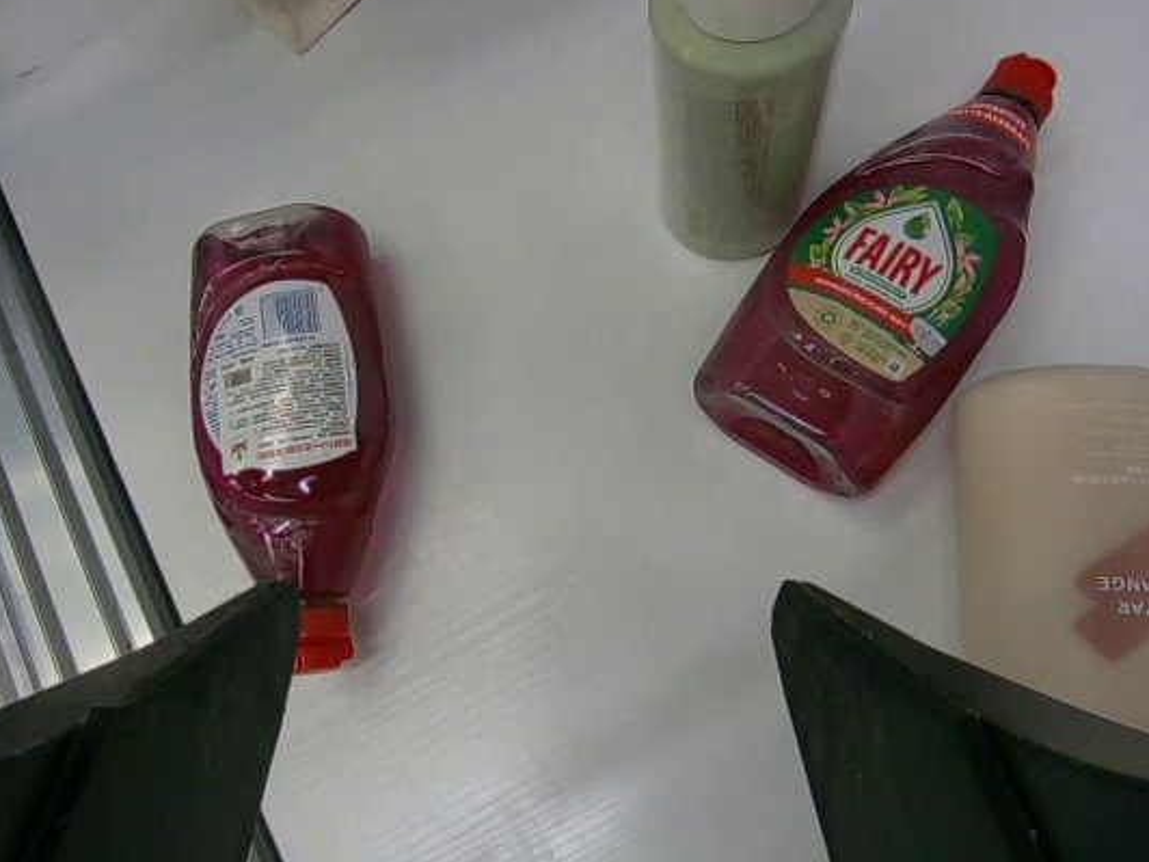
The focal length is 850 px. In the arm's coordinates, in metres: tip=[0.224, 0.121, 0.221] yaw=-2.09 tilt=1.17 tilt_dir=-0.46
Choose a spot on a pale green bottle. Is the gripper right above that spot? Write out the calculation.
Pale green bottle: pixel (746, 35)
Where the gripper would land: (609, 688)
Gap right in the picture: about 0.059 m
Gap up in the picture: about 0.197 m
Picture right, in the arm's axes = (cos(yaw), sin(yaw)) = (cos(-2.09), sin(-2.09)) = (-0.496, -0.868)
Picture up, in the arm's axes = (-sin(yaw), cos(yaw)) = (0.868, -0.496)
Move = gap right * picture right + gap up * picture up = 0.059 * (-0.496, -0.868) + 0.197 * (0.868, -0.496) = (0.142, -0.149) m
Target = tip + move = (0.224, 0.121) + (0.142, -0.149) = (0.366, -0.028) m
Length of the move = sqrt(0.142^2 + (-0.149)^2) = 0.206 m
Lined up (within 0.02 m)? 0.206 >= 0.02, so no
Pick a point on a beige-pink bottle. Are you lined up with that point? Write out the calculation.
Beige-pink bottle: pixel (1091, 560)
Where the gripper would land: (609, 688)
Gap right in the picture: about 0.165 m
Gap up in the picture: about 0.033 m
Picture right, in the arm's axes = (cos(yaw), sin(yaw)) = (cos(-2.09), sin(-2.09)) = (-0.496, -0.868)
Picture up, in the arm's axes = (-sin(yaw), cos(yaw)) = (0.868, -0.496)
Move = gap right * picture right + gap up * picture up = 0.165 * (-0.496, -0.868) + 0.033 * (0.868, -0.496) = (-0.053, -0.160) m
Target = tip + move = (0.224, 0.121) + (-0.053, -0.160) = (0.171, -0.039) m
Length of the move = sqrt((-0.053)^2 + (-0.160)^2) = 0.169 m
Lined up (within 0.02 m)? 0.169 >= 0.02, so no
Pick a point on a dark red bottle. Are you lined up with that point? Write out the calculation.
Dark red bottle: pixel (290, 392)
Where the gripper would land: (609, 688)
Gap right in the picture: about -0.128 m
Gap up in the picture: about 0.121 m
Picture right, in the arm's axes = (cos(yaw), sin(yaw)) = (cos(-2.09), sin(-2.09)) = (-0.496, -0.868)
Picture up, in the arm's axes = (-sin(yaw), cos(yaw)) = (0.868, -0.496)
Move = gap right * picture right + gap up * picture up = -0.128 * (-0.496, -0.868) + 0.121 * (0.868, -0.496) = (0.169, 0.051) m
Target = tip + move = (0.224, 0.121) + (0.169, 0.051) = (0.393, 0.172) m
Length of the move = sqrt(0.169^2 + 0.051^2) = 0.177 m
Lined up (within 0.02 m)? 0.177 >= 0.02, so no
